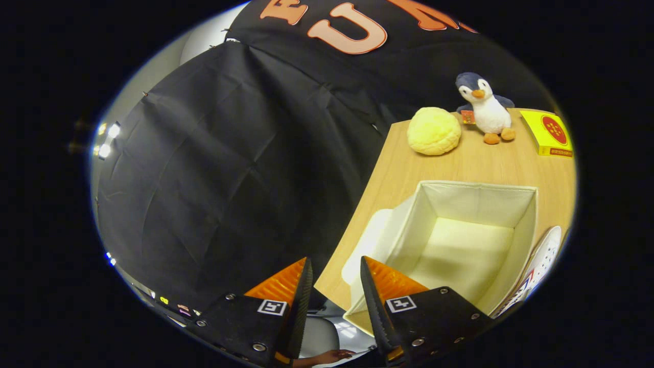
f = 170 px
Find the depth of pixel (x=247, y=96). A rough figure will do.
68cm

What is the depth value of the bench near (x=409, y=168)? A rough figure will do.
51cm

How far is the yellow plush ball near (x=433, y=131) from where the picture was taken? A rough figure will do.
36cm

Which is nearer in depth, pixel (x=386, y=261) or pixel (x=231, y=181)?
pixel (x=386, y=261)

Tell me the depth offset from pixel (x=393, y=300) to pixel (x=275, y=83). A rough figure will do.
68cm

What is the distance between the camera and pixel (x=362, y=212)? A rough figure will do.
60cm

Does pixel (x=233, y=211) sit beyond the 50cm mark from the camera? True or false?
true

